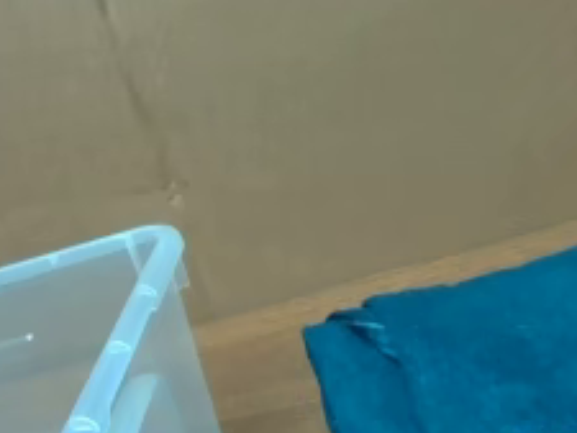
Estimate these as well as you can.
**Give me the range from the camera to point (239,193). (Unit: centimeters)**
63.7 centimeters

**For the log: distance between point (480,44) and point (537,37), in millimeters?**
41 millimeters

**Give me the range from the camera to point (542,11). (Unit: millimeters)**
595 millimeters

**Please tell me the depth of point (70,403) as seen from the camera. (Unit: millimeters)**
470 millimeters

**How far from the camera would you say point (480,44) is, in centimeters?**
60.3 centimeters

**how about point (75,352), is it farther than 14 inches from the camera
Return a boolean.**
true

